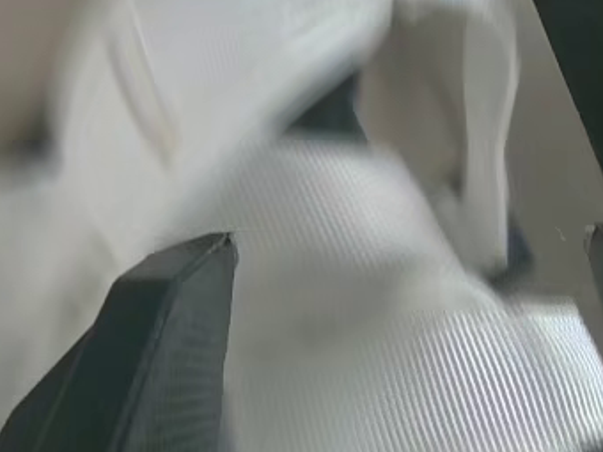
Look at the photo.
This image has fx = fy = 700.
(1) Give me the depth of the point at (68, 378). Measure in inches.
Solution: 2.7 in
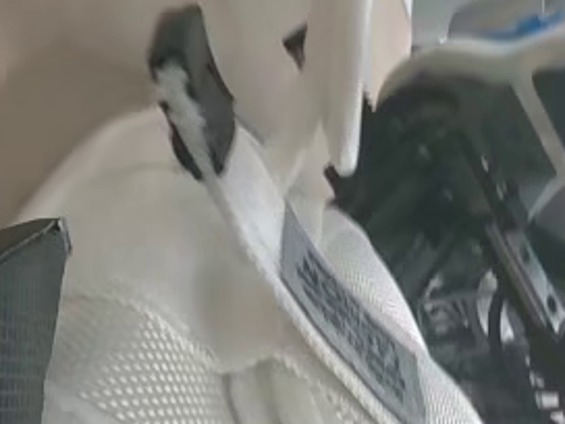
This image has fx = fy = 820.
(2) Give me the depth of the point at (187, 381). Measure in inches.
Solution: 4.7 in
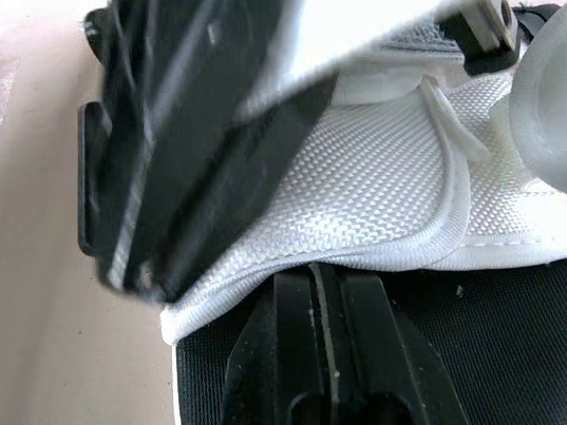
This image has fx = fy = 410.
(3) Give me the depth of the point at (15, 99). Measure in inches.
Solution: 6.5 in
